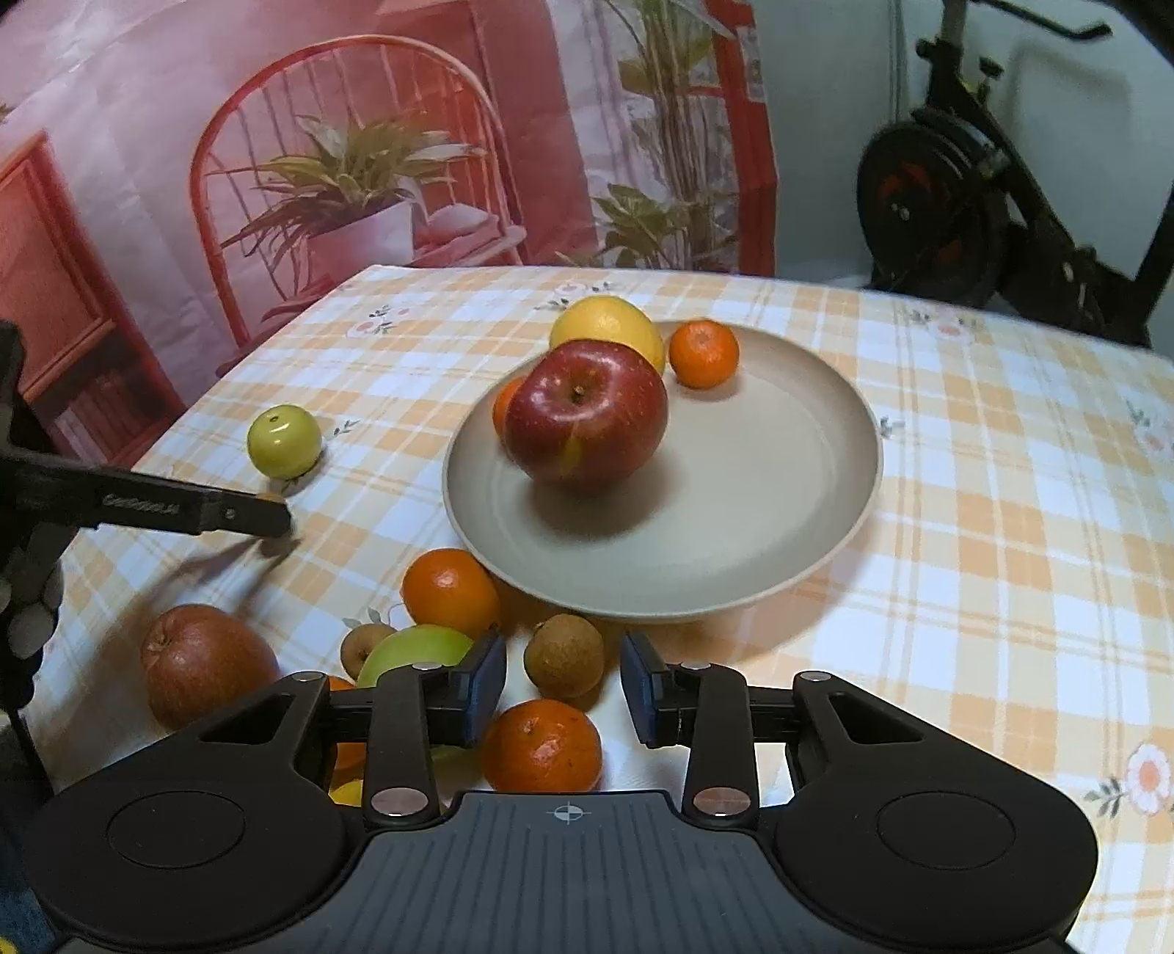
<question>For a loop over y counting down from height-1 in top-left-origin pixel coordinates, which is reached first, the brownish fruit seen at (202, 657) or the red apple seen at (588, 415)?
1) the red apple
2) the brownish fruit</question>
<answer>2</answer>
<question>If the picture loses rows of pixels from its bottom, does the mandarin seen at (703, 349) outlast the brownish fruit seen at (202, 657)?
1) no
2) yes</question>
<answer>2</answer>
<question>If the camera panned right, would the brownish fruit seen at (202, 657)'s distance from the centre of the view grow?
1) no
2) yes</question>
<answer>2</answer>
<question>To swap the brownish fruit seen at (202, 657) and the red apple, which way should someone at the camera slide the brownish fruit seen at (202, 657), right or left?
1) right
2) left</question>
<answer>1</answer>
